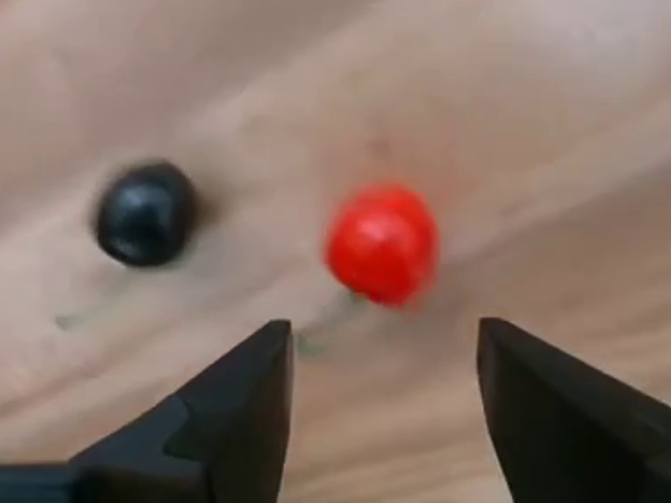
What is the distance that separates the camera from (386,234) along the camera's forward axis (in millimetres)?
120

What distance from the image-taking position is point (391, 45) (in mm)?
122

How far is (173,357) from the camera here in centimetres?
16.1

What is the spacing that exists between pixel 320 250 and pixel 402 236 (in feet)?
0.091

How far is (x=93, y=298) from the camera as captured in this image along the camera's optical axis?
0.158m

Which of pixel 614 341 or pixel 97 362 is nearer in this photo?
pixel 614 341

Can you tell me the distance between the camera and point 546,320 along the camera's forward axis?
139 mm

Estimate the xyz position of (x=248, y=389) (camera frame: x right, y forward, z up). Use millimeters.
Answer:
(-11, 75, -18)

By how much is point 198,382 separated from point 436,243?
74 mm

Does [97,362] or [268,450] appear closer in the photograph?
[268,450]

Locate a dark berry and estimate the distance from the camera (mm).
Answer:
(147,213), 126 mm

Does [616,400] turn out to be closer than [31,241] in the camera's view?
Yes

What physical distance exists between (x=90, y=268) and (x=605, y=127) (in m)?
0.131

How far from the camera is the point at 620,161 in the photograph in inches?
4.84

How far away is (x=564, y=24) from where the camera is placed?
4.53 inches

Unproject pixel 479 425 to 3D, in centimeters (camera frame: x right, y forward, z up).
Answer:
(3.8, 15.4, -4.6)

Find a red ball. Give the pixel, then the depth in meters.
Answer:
[382,243], 0.120 meters

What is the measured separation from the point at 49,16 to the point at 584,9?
0.382 ft

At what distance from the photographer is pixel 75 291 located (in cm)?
15.8
